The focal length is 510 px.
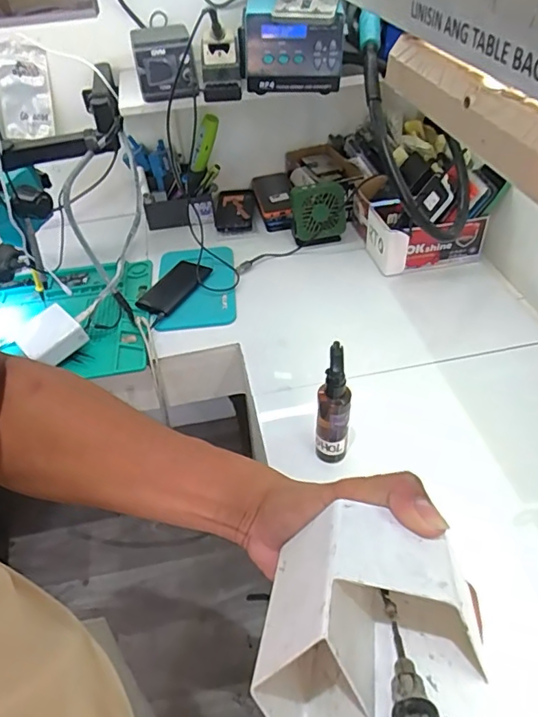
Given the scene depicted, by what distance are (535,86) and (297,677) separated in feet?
1.21

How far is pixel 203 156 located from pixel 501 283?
1.927 ft

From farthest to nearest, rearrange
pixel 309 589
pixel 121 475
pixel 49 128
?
pixel 49 128, pixel 121 475, pixel 309 589

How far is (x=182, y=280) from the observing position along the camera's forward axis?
2.963 feet

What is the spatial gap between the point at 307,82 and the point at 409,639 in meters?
0.71

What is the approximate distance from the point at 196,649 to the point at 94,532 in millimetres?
430

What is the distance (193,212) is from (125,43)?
0.31 meters

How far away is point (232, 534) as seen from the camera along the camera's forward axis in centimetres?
35.2

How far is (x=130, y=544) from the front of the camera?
1.41m

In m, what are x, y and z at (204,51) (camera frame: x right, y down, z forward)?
(-0.096, -0.454, 0.734)

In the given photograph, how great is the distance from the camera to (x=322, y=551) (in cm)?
26.7

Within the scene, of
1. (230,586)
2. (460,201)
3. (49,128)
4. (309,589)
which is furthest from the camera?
(230,586)

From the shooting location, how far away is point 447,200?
807mm

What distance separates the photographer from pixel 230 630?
1247 millimetres

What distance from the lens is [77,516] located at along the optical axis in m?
1.53

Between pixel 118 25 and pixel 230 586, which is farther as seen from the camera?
pixel 230 586

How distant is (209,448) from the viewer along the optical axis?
1.201ft

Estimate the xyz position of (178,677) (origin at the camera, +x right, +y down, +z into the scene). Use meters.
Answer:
(-0.206, 0.724, 1.190)

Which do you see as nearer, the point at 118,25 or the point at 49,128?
the point at 118,25

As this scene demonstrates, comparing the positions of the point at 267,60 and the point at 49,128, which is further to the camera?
the point at 49,128

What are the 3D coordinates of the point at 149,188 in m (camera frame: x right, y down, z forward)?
(-0.233, -0.333, 0.981)

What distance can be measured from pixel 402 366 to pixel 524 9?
493 mm

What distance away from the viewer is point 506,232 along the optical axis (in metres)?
0.90
